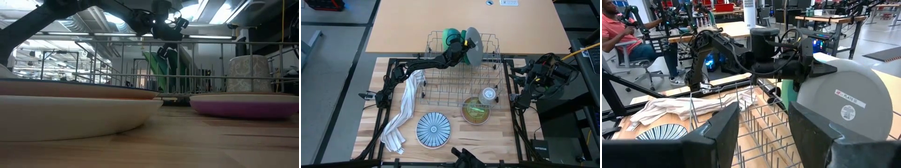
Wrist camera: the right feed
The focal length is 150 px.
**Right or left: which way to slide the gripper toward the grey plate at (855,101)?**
right

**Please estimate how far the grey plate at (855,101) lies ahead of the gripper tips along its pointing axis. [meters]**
Roughly 0.252 m.

